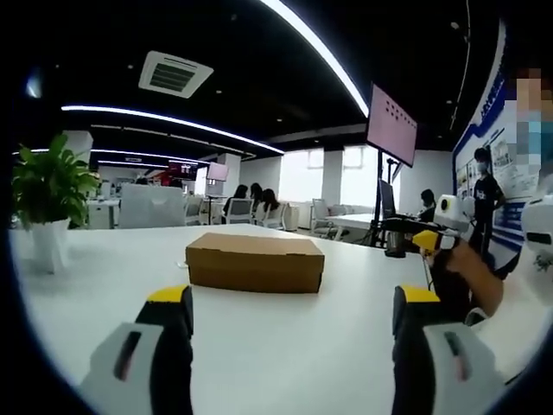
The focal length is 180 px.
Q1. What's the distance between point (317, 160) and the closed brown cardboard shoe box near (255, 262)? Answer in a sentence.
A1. The 3D distance between point (317, 160) and the closed brown cardboard shoe box near (255, 262) comes to 556.2 cm.

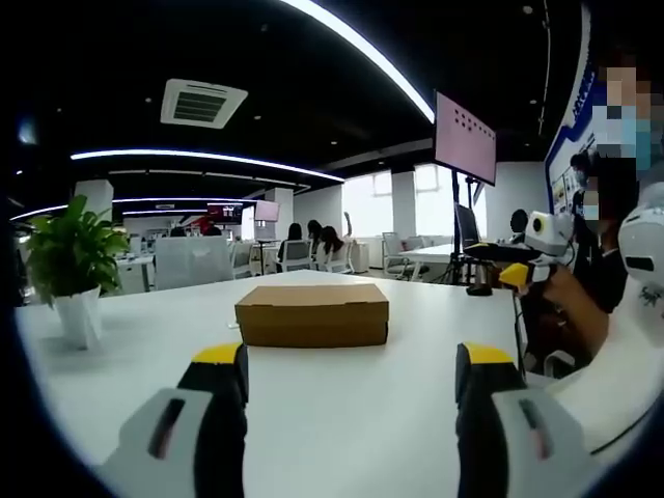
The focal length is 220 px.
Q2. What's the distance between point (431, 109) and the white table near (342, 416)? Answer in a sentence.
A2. The 3D distance between point (431, 109) and the white table near (342, 416) comes to 305.6 cm.

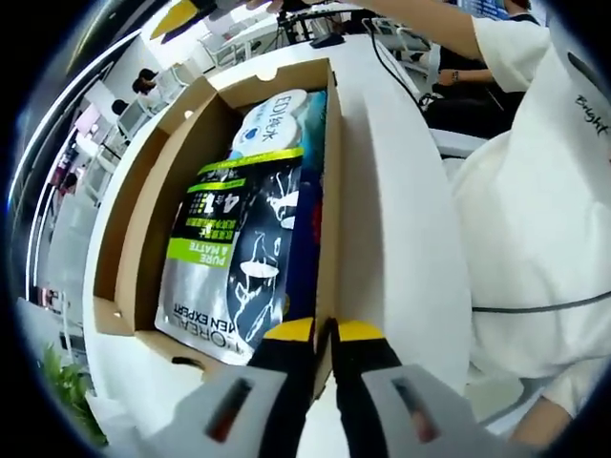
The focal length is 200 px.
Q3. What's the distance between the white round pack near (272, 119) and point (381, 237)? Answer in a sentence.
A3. The 3D distance between the white round pack near (272, 119) and point (381, 237) comes to 15.4 cm.

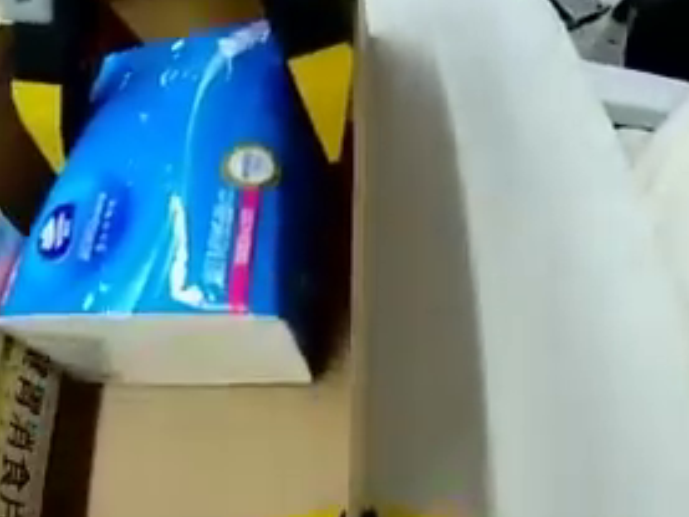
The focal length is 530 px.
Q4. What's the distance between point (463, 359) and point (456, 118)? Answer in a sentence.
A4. The 3D distance between point (463, 359) and point (456, 118) comes to 12.5 cm.

